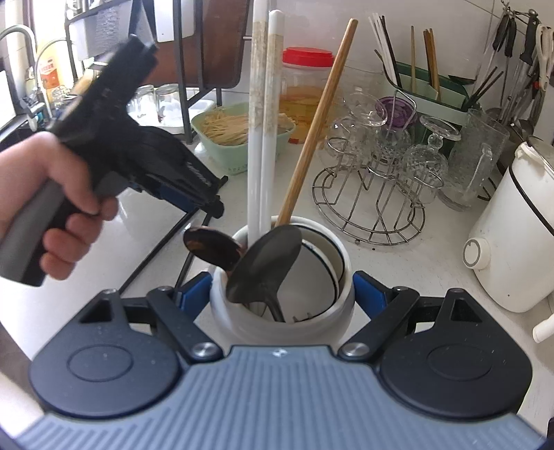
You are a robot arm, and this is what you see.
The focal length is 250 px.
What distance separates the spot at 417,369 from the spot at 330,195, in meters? It's about 0.321 meters.
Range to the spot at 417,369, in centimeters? About 4.3 centimeters from the camera.
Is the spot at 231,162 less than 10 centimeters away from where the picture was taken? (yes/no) no
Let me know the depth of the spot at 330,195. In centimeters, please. 35.6 centimeters.
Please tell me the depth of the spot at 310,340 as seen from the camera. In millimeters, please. Approximately 98 millimeters.
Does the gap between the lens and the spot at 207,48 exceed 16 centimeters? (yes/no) yes
